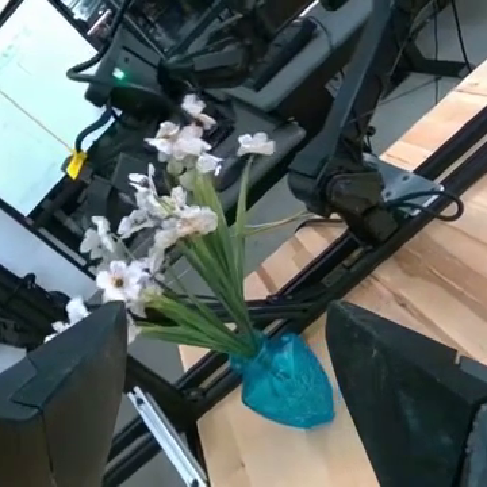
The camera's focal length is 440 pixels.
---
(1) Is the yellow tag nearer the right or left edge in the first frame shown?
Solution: Left.
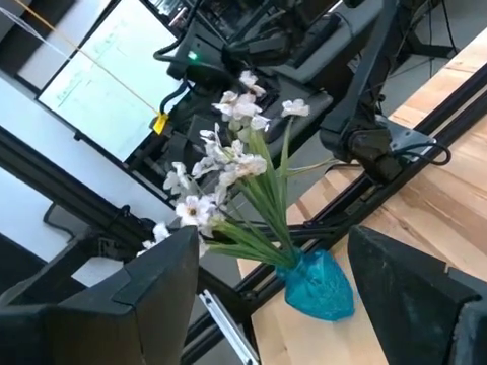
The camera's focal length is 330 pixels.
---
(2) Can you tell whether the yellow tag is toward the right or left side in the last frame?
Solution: Left.
